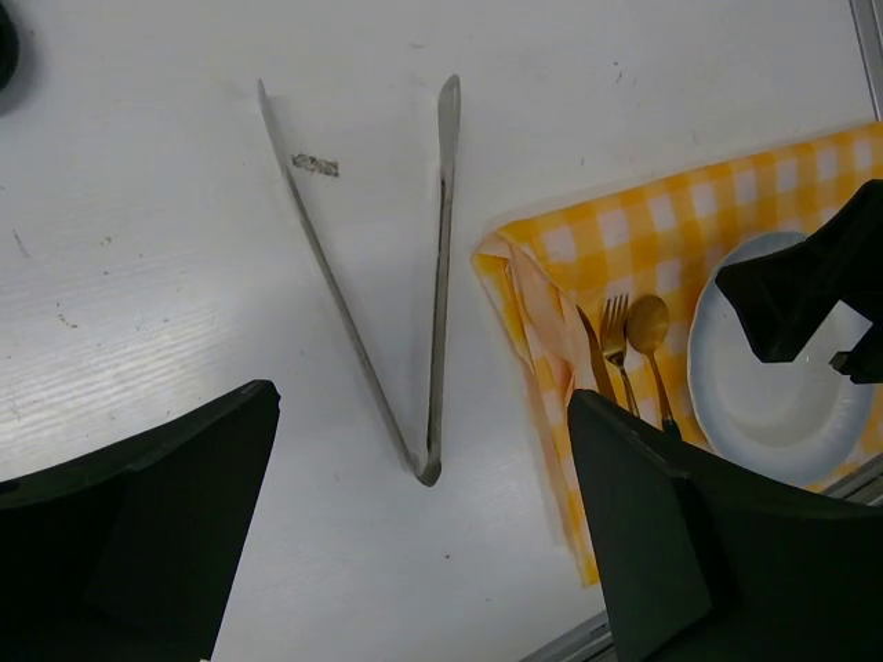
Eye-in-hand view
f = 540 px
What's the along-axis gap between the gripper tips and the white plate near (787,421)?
15.4cm

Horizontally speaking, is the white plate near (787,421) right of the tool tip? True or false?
True

